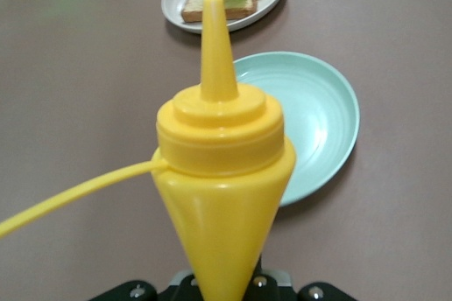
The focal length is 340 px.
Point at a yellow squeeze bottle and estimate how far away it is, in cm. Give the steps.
Position in the image: (227, 152)
Edge pixels: (157, 148), (283, 191)
Size in the image = √((283 − 157)² + (191 − 148)²) = 133 px
True size ≈ 4.1 cm
Distance from the camera = focal length × true size / size in the image = 340 × 4.1 / 133 = 10.5 cm
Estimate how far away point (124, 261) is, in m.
0.328
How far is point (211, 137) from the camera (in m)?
0.095
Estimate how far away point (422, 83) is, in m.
0.373
